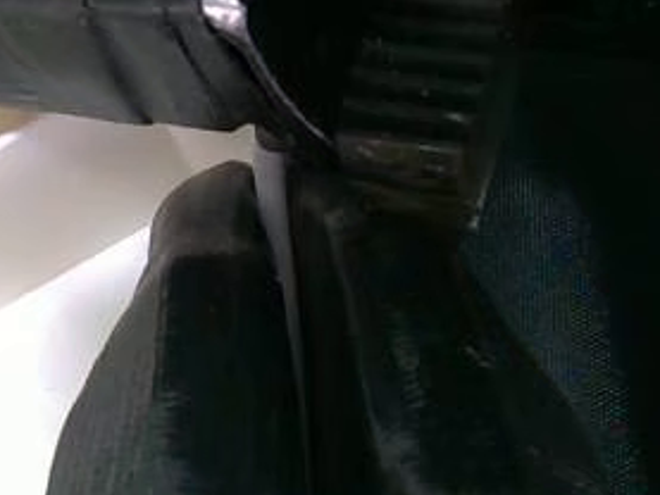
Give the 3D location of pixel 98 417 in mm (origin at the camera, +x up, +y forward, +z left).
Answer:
(-12, 66, 16)

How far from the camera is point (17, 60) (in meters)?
0.065

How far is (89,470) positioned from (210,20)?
0.099ft

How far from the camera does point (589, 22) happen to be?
8.1 cm

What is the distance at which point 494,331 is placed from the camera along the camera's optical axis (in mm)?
69

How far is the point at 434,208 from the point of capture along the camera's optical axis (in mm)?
78

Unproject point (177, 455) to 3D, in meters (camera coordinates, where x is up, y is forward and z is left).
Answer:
(-0.013, 0.060, 0.009)

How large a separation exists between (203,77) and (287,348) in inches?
0.82

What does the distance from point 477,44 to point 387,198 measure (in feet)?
0.046

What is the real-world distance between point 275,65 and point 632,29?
3.3 centimetres

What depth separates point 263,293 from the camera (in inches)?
2.91

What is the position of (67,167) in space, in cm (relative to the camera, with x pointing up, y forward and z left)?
(0.9, 11.2, 3.1)

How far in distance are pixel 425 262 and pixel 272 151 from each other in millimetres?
20

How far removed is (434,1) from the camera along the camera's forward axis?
0.077 m

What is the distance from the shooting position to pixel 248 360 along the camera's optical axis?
2.63 inches

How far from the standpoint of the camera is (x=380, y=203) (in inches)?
3.07

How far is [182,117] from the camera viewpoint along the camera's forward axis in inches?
2.92
